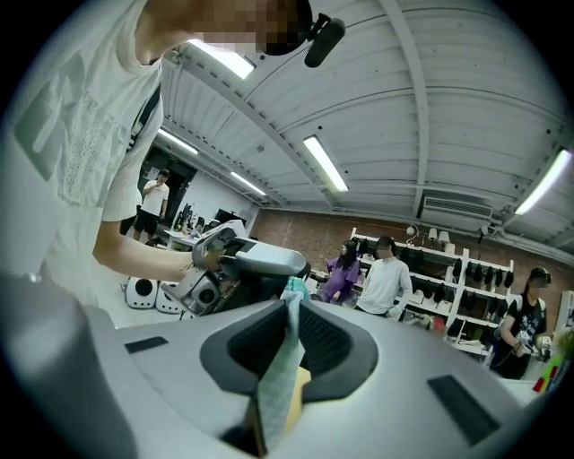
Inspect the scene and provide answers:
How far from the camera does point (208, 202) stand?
15.100 ft

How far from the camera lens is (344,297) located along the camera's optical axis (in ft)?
5.55

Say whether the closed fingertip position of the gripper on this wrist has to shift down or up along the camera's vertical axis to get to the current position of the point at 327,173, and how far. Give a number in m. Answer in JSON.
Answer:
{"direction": "up", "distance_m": 1.030}

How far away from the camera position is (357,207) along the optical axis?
344.2 centimetres

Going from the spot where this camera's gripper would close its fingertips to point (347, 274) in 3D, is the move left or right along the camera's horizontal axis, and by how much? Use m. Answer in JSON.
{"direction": "right", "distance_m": 0.802}

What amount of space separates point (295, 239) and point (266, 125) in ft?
10.40

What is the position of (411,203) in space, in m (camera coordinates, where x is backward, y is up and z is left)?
(-2.233, 0.633, -2.544)

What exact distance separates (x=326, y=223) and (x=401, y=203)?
1954 millimetres

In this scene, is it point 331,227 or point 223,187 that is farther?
point 223,187

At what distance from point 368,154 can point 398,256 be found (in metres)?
1.73

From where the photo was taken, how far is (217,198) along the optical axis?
4776 mm

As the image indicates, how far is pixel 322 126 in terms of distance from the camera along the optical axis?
64.97 inches

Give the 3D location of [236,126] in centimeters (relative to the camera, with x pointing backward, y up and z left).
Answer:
(-213.5, 206.7, 102.5)

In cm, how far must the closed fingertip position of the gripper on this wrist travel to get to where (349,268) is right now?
190.3

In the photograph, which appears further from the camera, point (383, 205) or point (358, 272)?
point (383, 205)

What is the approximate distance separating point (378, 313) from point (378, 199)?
2473 millimetres

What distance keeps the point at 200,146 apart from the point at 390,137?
4066mm

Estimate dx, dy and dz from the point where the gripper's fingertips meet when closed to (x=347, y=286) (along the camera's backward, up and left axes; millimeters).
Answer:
(-1599, -675, -804)

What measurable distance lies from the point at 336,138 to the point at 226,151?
283.4 cm

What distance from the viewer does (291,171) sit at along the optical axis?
3134 mm

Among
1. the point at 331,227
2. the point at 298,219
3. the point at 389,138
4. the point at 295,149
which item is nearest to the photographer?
the point at 389,138

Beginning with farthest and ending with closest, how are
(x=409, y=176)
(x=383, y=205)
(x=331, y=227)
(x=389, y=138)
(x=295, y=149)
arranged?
(x=331, y=227) → (x=383, y=205) → (x=295, y=149) → (x=409, y=176) → (x=389, y=138)

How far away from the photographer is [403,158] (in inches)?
58.70

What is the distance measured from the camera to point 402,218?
2450mm

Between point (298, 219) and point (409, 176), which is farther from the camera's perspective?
point (298, 219)

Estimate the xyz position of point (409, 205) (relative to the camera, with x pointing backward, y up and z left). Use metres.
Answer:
(-2.322, 0.593, -2.580)

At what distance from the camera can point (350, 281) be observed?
66.47 inches
